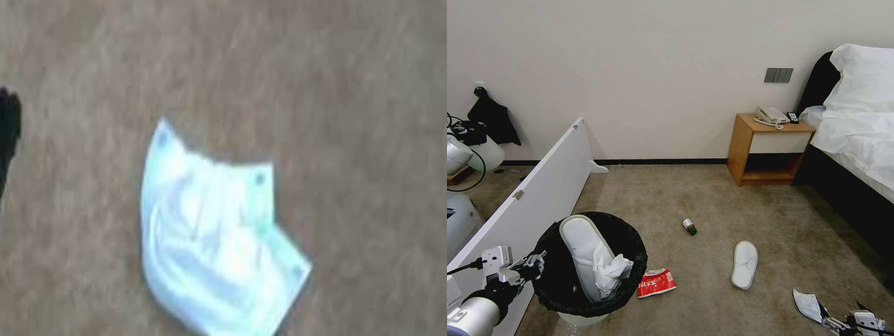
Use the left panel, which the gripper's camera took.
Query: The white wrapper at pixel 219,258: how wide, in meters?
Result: 0.110 meters
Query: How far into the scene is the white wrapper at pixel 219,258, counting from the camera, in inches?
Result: 14.0 inches
